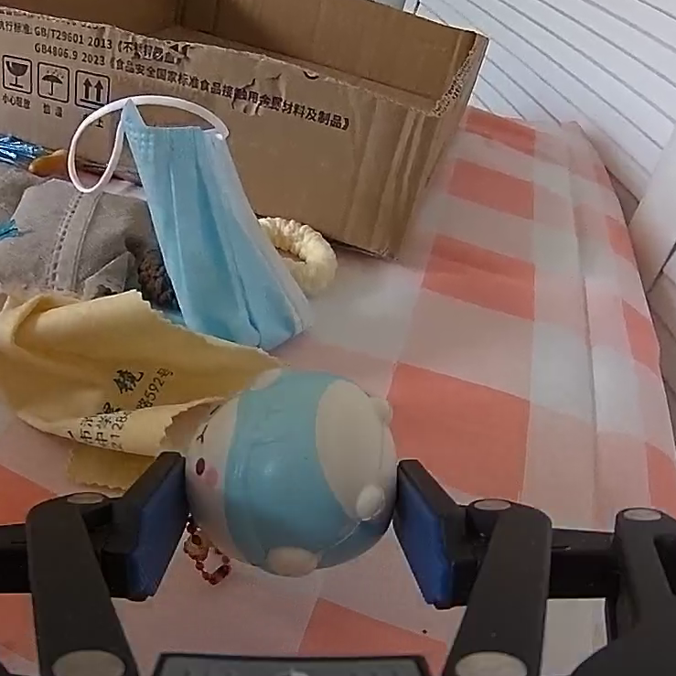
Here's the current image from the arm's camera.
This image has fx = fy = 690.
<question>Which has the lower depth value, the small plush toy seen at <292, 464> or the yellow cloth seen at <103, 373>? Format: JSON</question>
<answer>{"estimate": "small plush toy"}</answer>
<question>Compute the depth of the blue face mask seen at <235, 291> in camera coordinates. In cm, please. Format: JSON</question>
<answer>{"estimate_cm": 23.1}</answer>
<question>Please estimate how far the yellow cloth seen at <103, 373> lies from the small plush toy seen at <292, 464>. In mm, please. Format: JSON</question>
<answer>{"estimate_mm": 103}</answer>
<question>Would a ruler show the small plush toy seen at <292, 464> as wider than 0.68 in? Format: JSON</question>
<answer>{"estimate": true}</answer>
